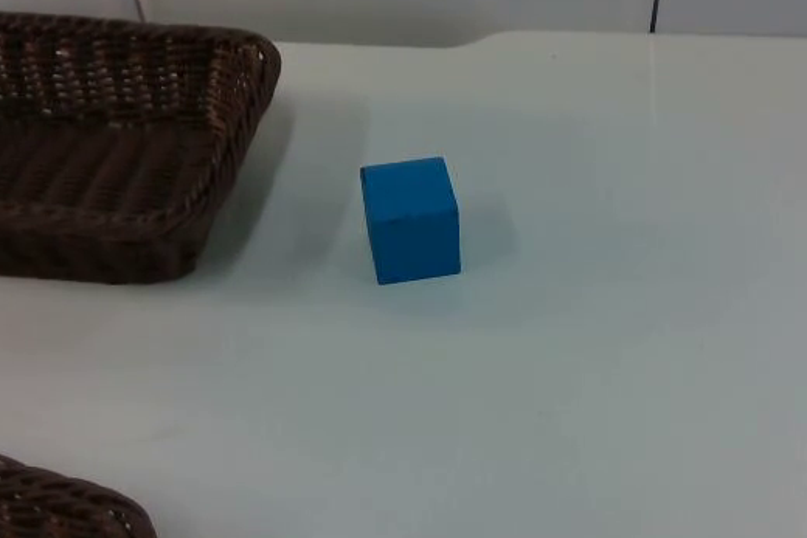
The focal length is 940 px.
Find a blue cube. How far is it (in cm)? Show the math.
Location: (412, 206)
Endpoints: (404, 161), (421, 277)
Apparent span = √((421 − 404)² + (277 − 161)²) = 117 px
Actual span ≈ 6.6 cm
Depth = focal length × actual span / apparent span = 940 × 6.6 / 117 = 53.0 cm
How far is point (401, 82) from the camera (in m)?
0.68
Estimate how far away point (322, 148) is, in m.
0.63
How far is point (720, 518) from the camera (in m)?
0.44
